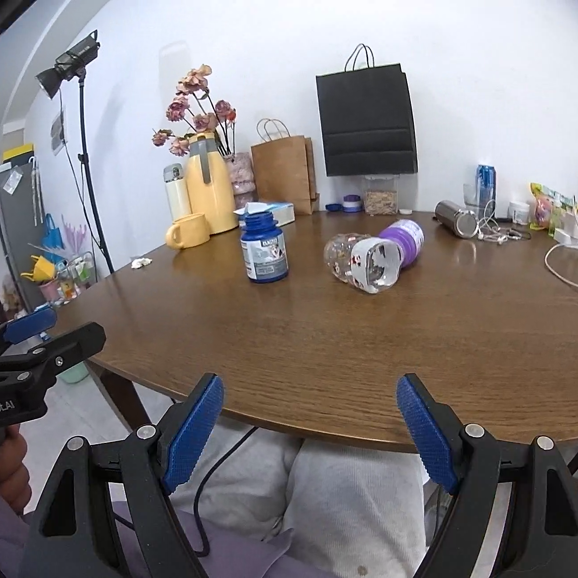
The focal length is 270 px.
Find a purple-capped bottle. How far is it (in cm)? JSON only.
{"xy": [401, 238], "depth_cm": 35.8}
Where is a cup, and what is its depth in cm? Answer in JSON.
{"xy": [366, 262], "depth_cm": 31.0}
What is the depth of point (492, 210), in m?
0.64
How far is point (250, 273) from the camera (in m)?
0.40
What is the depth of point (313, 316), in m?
0.30
